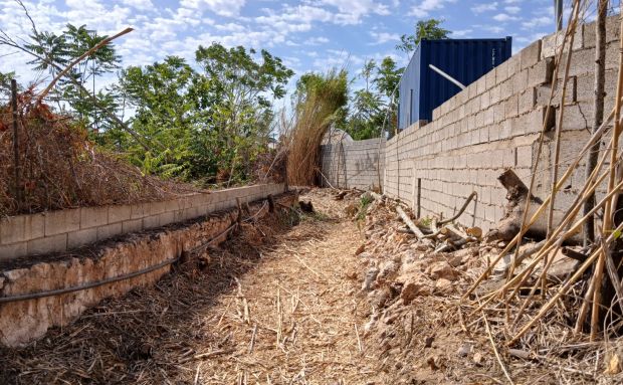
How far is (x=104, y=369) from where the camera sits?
319 cm

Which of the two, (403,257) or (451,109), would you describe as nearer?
(403,257)

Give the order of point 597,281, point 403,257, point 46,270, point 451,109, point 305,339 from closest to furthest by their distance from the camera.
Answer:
point 597,281 < point 46,270 < point 305,339 < point 403,257 < point 451,109

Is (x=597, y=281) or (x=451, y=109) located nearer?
(x=597, y=281)

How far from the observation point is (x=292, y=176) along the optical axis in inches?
688

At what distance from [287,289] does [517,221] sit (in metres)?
2.53

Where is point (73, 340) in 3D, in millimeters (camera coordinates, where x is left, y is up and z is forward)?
(1524, -947, 3271)

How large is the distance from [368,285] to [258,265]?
6.77 ft

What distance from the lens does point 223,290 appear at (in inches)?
207

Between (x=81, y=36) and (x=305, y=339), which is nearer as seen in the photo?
(x=305, y=339)

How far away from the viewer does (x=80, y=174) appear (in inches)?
160

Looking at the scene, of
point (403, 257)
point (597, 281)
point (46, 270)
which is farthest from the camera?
point (403, 257)

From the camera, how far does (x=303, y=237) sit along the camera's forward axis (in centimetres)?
834

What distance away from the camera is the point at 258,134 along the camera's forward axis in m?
10.7

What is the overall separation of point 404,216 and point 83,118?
462 centimetres

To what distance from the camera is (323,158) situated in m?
17.8

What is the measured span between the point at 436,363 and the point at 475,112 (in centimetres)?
316

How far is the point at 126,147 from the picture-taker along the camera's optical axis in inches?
312

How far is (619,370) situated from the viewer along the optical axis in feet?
6.82

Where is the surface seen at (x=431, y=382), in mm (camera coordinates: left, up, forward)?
(-617, -976, 2621)

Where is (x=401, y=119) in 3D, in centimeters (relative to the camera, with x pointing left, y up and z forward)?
(-206, 168, 1167)

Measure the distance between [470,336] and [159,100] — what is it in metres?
9.12

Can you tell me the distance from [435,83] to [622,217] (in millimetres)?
6638
